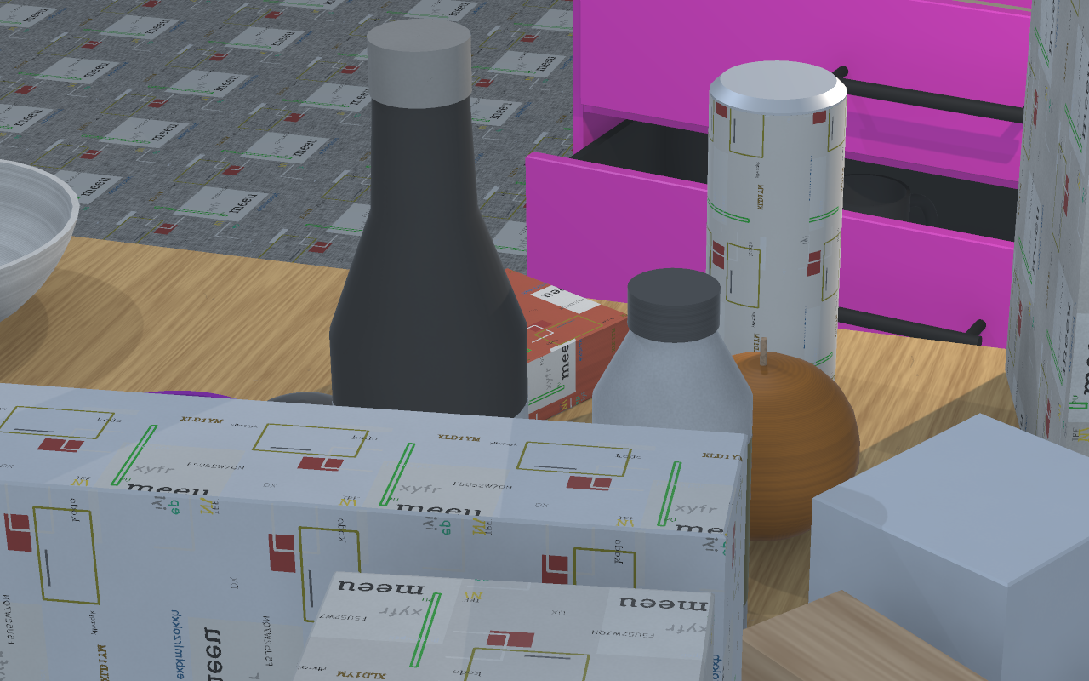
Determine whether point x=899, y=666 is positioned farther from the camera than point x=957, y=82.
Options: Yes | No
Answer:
No
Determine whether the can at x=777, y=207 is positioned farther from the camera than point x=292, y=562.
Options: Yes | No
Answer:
Yes
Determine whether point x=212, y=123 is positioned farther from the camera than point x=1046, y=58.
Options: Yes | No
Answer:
Yes
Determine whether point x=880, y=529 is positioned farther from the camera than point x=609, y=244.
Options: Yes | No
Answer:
No
